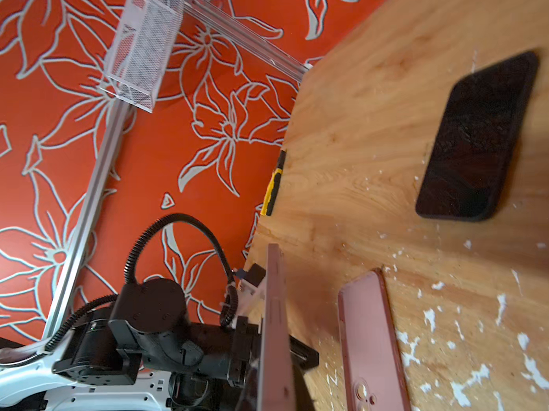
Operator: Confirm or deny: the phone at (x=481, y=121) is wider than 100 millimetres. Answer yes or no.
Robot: No.
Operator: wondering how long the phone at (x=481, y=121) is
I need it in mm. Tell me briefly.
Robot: I'd say 151 millimetres.
